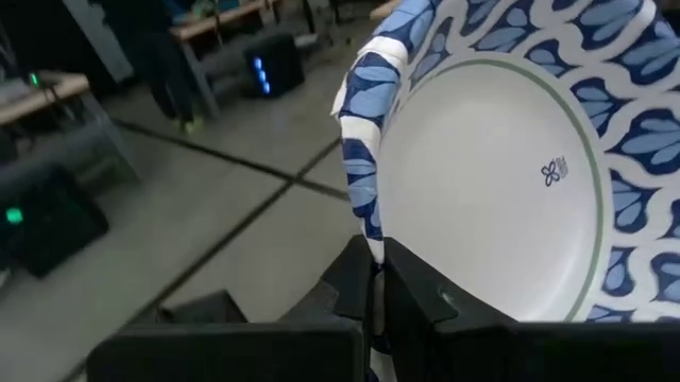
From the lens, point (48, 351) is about 151.6 centimeters away.
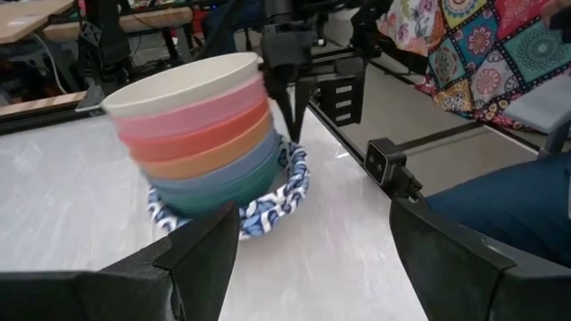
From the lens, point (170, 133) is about 22.2 centimeters away.
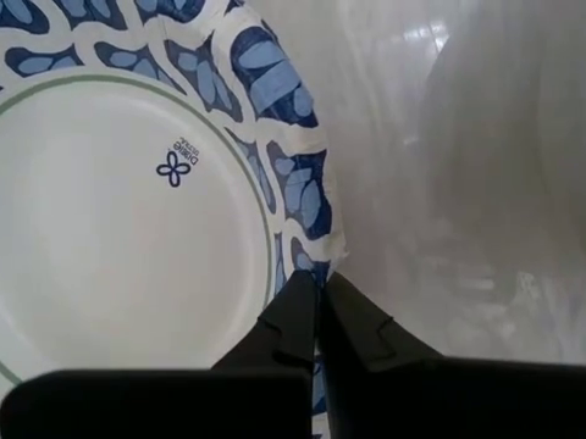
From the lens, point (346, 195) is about 16.0 centimeters away.
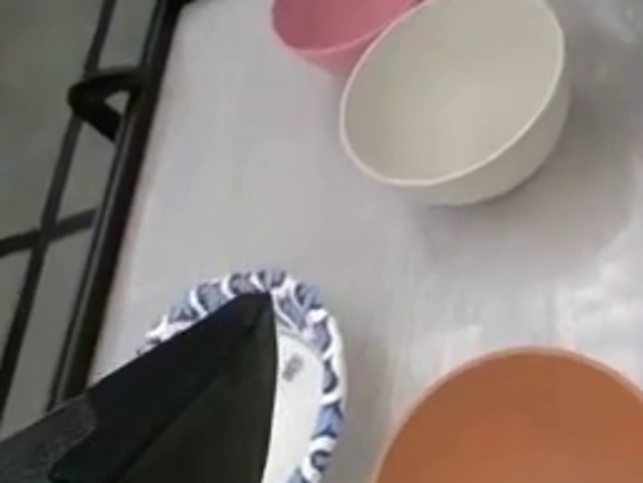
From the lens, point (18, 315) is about 212.1 centimeters away.
